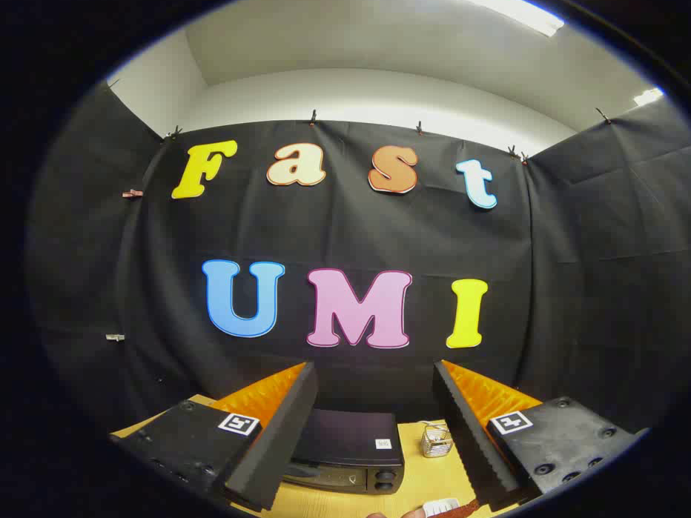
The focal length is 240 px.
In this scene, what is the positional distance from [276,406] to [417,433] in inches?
31.05

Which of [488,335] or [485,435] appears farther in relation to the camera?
[488,335]

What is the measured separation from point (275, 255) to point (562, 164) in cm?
139.3

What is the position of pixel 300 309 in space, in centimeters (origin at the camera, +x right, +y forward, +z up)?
(-15.6, 80.5, -19.5)

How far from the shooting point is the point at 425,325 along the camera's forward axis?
2.597 feet

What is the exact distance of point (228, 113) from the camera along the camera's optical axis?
115.6cm

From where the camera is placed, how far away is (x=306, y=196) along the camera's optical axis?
890mm

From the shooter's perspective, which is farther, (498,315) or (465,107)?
(465,107)

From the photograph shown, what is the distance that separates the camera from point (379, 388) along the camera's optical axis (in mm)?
742

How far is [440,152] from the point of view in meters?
0.954

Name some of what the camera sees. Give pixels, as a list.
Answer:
- small wire basket (436, 441)
- dark toaster oven (348, 452)
- small white plate (440, 503)

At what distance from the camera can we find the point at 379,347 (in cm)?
77.6

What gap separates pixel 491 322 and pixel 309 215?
2.764 feet

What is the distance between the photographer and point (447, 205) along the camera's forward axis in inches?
35.07

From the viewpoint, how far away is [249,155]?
3.075 ft

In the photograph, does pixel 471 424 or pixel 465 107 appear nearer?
pixel 471 424

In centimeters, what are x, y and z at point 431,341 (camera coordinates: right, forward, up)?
(30.1, 77.9, -33.7)

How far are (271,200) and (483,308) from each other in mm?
944
